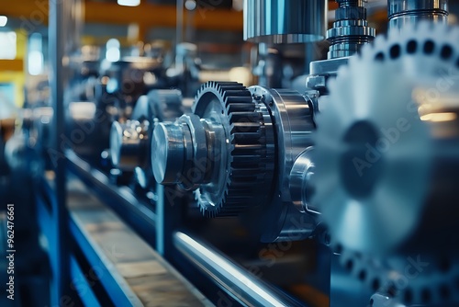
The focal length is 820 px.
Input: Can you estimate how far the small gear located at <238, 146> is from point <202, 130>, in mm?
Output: 97 millimeters
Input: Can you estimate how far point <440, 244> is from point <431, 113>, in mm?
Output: 144 millimeters
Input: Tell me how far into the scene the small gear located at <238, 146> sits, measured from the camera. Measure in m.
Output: 1.225 meters
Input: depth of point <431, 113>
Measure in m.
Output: 0.875 meters
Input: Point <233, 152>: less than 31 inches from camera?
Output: no
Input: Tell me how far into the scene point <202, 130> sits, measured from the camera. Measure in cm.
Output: 129.9 centimeters
